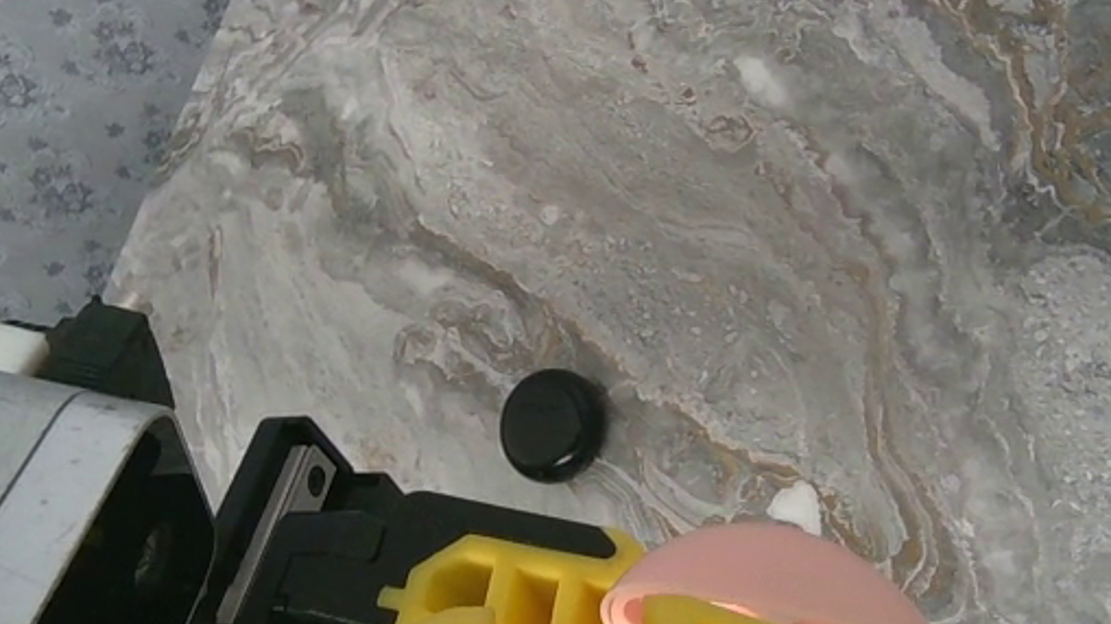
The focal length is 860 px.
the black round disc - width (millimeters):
46
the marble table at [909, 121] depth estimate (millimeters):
327
